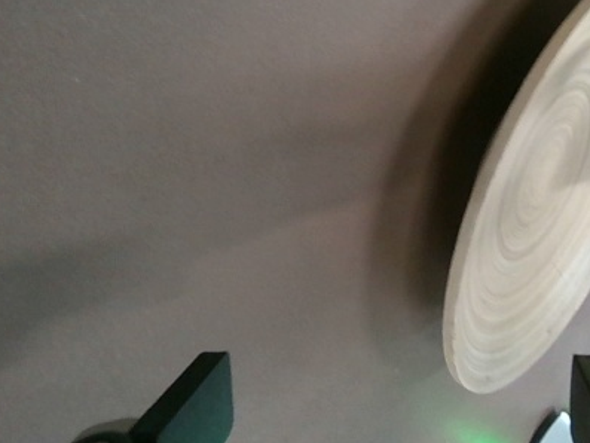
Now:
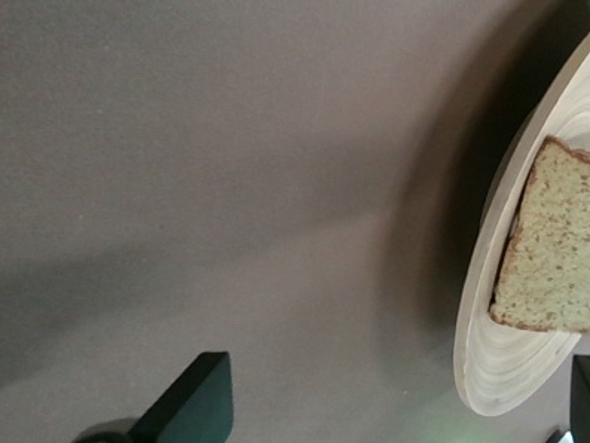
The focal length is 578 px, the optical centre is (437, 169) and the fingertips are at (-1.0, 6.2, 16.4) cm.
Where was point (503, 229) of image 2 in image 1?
[490, 205]
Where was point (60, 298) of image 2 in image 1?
[46, 281]
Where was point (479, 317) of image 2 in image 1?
[468, 294]
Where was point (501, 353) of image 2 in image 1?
[492, 331]
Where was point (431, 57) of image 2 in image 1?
[416, 32]
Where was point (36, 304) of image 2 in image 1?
[22, 287]
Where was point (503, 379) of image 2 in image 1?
[494, 357]
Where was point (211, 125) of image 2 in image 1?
[192, 97]
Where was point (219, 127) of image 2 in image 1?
[200, 98]
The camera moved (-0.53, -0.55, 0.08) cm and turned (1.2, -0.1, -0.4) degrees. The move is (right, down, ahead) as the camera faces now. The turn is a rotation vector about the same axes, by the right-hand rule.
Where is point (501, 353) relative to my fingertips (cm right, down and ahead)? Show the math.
Same point in image 1: (492, 331)
Lens distortion: small
With the camera's turn undone = (492, 331) rotated by (-1.2, 0.1, 0.4) degrees = (492, 345)
Disparity in x = 492 - 501 = -9 px, too small to triangulate
Depth by eye: about 38.4 cm
Right of the camera = (x - centre x) * depth / focal length = (501 - 437) * 38.4 / 578 = 4.3 cm
Down from the camera = (y - centre y) * depth / focal length = (353 - 169) * 38.4 / 578 = 12.2 cm
From the fingertips = (right, down, depth) - fingertips = (4.3, 12.2, 38.4) - (-1.0, 6.2, 16.4) = (5.3, 6.0, 22.0) cm
Is that point where the fingertips would close? no
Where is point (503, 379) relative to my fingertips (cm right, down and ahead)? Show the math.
Same point in image 1: (494, 357)
Lens distortion: small
With the camera's turn undone = (494, 357) rotated by (-1.2, 0.1, 0.4) degrees = (494, 371)
Disparity in x = 494 - 503 = -9 px, too small to triangulate
Depth by eye: about 38.6 cm
Right of the camera = (x - centre x) * depth / focal length = (503 - 437) * 38.6 / 578 = 4.4 cm
Down from the camera = (y - centre y) * depth / focal length = (379 - 169) * 38.6 / 578 = 14.0 cm
From the fingertips = (right, down, depth) - fingertips = (4.4, 14.0, 38.6) - (-1.0, 6.2, 16.4) = (5.4, 7.8, 22.2) cm
Is that point where the fingertips would close? no
